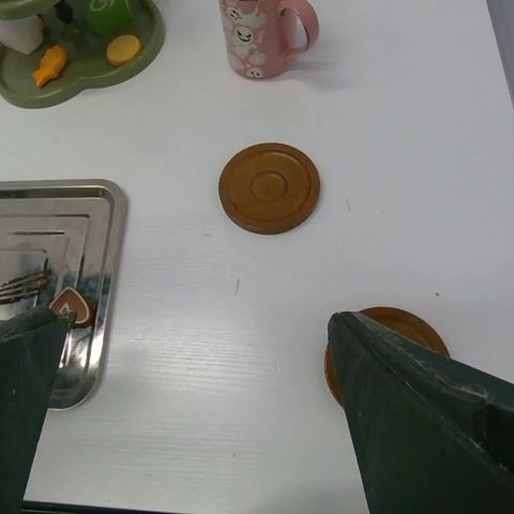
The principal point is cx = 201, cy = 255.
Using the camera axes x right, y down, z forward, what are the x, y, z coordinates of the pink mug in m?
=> [0.059, -0.248, 0.486]
